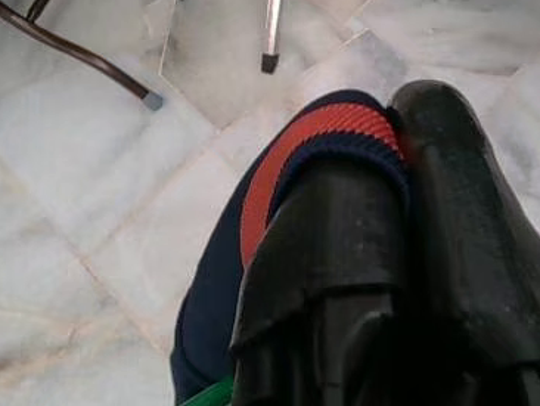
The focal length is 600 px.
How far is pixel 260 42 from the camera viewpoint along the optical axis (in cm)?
107.4

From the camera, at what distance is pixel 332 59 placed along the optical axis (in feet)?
3.406

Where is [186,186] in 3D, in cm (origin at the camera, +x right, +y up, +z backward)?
(-12.9, 2.7, -97.5)

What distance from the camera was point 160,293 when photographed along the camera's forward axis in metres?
0.919

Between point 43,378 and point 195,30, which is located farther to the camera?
point 195,30

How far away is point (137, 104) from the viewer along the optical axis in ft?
3.442

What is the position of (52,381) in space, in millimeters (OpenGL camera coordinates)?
(-299, -247, -898)

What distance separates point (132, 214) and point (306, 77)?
1.201 feet

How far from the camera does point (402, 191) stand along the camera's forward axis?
0.215ft

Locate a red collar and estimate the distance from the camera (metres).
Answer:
(322, 148), 0.068 metres

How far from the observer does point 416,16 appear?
1057 mm

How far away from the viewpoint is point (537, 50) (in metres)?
0.994

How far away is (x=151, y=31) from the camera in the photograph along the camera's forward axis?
1.113 metres

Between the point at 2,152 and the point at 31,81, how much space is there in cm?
14.1

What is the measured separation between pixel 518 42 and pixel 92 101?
758mm

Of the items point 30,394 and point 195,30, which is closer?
point 30,394

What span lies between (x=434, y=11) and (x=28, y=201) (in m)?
0.770
